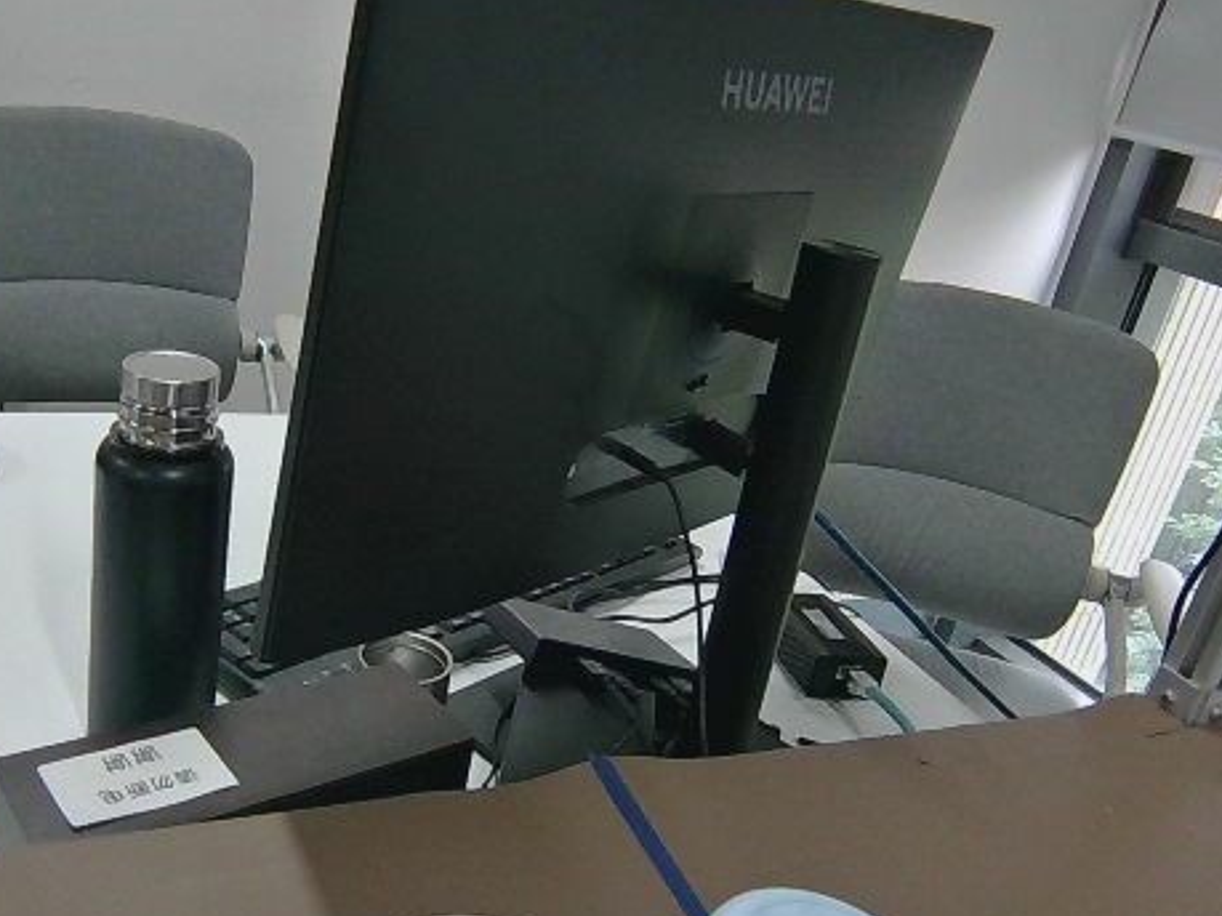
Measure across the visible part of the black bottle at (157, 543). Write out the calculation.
True span ≈ 6.6 cm
Edges: (94, 540), (224, 548)
Span in the image = √((224 - 94)² + (548 - 540)²) = 130 px
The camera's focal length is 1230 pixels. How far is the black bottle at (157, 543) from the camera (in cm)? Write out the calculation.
Depth = focal length × true span / span in the image = 1230 × 6.6 / 130 = 62.4 cm
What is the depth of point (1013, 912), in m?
0.53
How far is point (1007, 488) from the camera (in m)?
1.63
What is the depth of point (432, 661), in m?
0.75
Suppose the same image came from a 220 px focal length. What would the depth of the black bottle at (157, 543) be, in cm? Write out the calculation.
Depth = focal length × true span / span in the image = 220 × 6.6 / 130 = 11.2 cm
